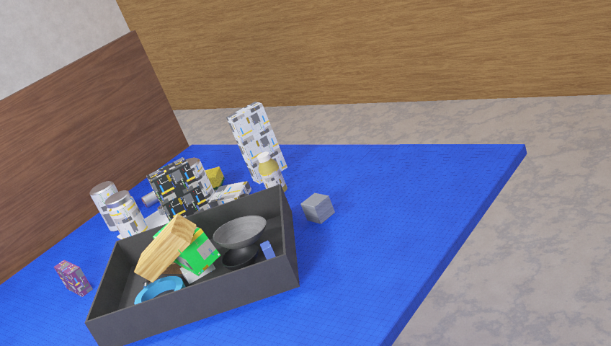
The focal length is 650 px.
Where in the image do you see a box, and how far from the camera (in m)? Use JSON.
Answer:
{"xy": [177, 189], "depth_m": 1.491}

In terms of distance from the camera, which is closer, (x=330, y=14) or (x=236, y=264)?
(x=236, y=264)

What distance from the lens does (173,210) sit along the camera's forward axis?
59.03 inches

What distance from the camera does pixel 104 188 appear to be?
1683 mm

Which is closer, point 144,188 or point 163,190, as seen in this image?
point 163,190

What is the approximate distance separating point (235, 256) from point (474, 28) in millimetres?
2454

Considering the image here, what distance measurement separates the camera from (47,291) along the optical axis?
61.24 inches

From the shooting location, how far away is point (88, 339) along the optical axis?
1.306 metres

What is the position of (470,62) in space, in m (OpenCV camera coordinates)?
(0.890, -0.596, 3.519)

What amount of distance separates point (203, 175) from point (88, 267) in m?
0.357

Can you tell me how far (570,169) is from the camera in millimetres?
2692

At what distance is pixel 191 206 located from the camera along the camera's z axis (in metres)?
1.515

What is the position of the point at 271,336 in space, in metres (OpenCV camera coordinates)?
(-0.058, 0.279, 1.116)

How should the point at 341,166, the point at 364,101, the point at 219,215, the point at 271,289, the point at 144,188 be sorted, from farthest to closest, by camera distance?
1. the point at 364,101
2. the point at 144,188
3. the point at 341,166
4. the point at 219,215
5. the point at 271,289

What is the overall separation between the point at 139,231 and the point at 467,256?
1.308m

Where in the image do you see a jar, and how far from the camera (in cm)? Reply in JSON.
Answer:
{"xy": [125, 214], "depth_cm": 158.0}

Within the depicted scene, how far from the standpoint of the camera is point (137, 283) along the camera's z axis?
1433 mm

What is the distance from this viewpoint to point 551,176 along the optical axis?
8.851 feet

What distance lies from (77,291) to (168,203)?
11.17 inches
